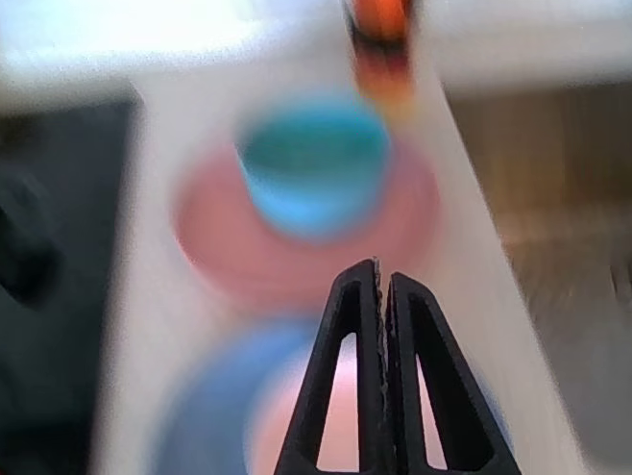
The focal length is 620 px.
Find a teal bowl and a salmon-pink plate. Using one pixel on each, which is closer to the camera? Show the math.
Teal bowl: at (316, 148), depth ≈ 49.0 cm
Salmon-pink plate: at (269, 268), depth ≈ 44.2 cm
Comparison: 44.2 < 49.0
Closer to the camera: salmon-pink plate
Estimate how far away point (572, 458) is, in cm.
35.2
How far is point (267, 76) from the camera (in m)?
0.588
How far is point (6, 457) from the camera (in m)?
0.371
